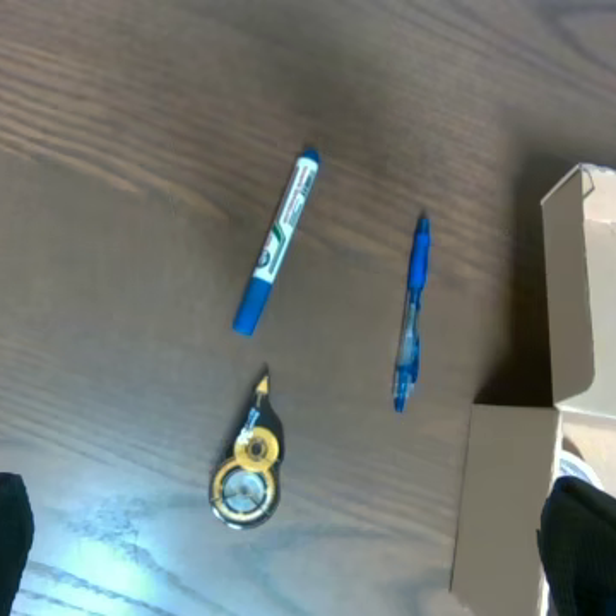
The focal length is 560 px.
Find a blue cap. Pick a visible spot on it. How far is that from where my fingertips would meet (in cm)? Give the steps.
Where the fingertips would meet: pixel (275, 505), depth ≈ 9.5 cm
Blue cap: pixel (255, 293), depth ≈ 37.9 cm
Ahead = object depth - fingertip depth = 37.9 - 9.5 = 28.4 cm
Right of the fingertips ≈ -1.7 cm
Down from the fingertips ≈ -4.4 cm
Total distance = √(ahead² + right² + down²) = √(28.4² + (-1.7)² + (-4.4)²) = 28.8 cm
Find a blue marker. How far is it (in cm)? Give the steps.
Location: (274, 248)
Edge pixels: (241, 334), (314, 149)
Size in pixels = √((314 - 241)² + (334 - 149)²) = 199 px
Physical size ≈ 14.1 cm
Depth = focal length × physical size / size in pixels = 560 × 14.1 / 199 = 39.7 cm
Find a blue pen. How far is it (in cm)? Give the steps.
Location: (408, 358)
Edge pixels: (402, 412), (422, 216)
Size in pixels = √((422 - 402)² + (412 - 216)²) = 197 px
Physical size ≈ 14.4 cm
Depth = focal length × physical size / size in pixels = 560 × 14.4 / 197 = 40.9 cm
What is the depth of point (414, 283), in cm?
40.3
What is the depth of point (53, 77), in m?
0.388
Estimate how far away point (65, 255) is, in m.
0.374
